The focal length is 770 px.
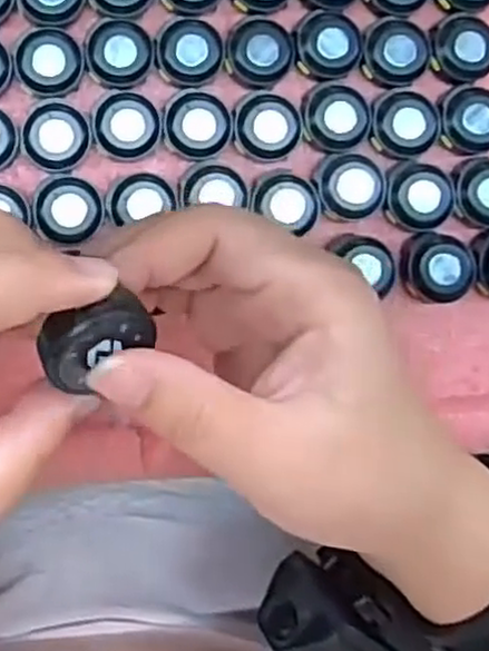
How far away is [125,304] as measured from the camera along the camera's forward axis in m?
0.195

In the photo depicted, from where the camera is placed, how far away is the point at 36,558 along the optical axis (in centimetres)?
35.4

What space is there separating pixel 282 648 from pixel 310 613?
0.015 m

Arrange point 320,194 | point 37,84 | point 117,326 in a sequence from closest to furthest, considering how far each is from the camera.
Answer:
point 117,326 < point 37,84 < point 320,194

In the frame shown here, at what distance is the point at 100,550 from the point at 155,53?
218 mm

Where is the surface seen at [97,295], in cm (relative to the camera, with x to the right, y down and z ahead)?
(-3.5, -0.7, 18.1)

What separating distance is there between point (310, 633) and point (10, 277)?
0.181 meters

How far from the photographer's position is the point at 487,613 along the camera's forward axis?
0.276 m

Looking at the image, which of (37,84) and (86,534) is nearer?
(37,84)

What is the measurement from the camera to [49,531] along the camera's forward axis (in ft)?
1.181

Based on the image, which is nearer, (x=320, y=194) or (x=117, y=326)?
(x=117, y=326)

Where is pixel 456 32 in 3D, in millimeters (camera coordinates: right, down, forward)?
(92, -128, 338)

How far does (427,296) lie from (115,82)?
16.3 centimetres

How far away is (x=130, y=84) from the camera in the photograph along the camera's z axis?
0.318 meters

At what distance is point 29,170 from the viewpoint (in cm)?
31.9

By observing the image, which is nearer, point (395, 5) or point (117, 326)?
point (117, 326)

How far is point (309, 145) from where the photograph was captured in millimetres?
337

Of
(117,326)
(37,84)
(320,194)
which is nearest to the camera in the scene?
(117,326)

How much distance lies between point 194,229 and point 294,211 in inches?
5.35

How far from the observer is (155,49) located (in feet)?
1.031

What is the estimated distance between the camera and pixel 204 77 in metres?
0.321

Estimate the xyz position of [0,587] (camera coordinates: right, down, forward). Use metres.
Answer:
(-0.106, 0.110, 0.348)

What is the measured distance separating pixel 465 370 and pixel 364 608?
121 mm
